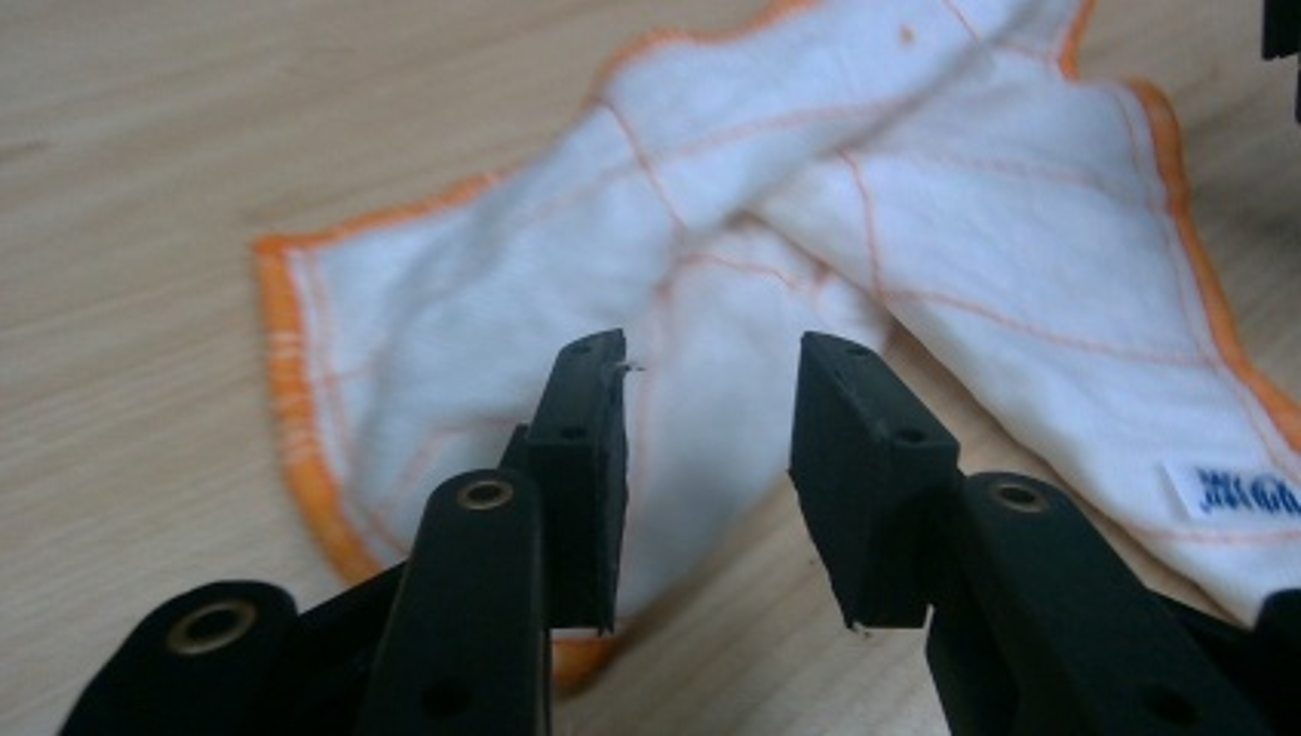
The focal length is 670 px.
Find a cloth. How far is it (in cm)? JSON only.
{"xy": [737, 262], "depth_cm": 15.5}
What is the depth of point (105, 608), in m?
0.117
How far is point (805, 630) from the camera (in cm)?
12.3
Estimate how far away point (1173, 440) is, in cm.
14.3
